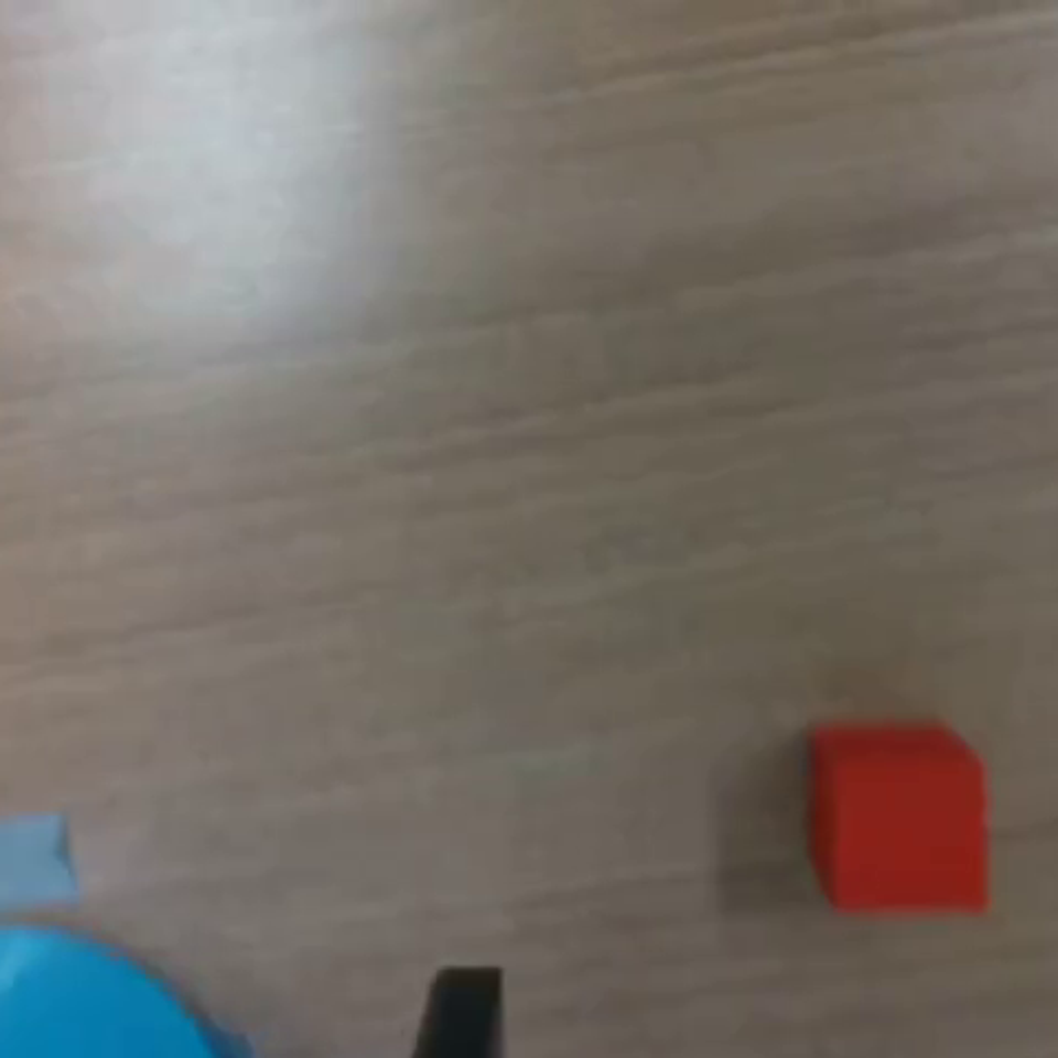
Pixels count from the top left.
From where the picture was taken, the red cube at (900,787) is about 22 cm away.
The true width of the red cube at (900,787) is 3 cm.
